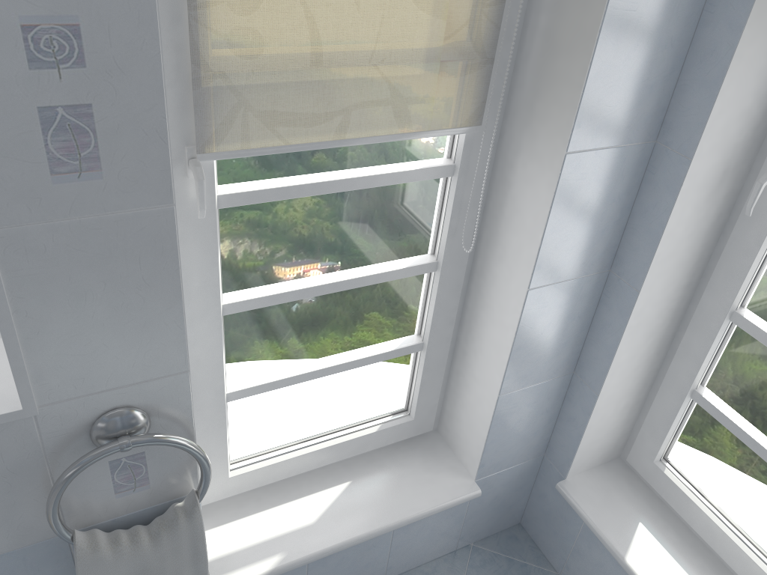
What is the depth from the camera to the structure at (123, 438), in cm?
122.7
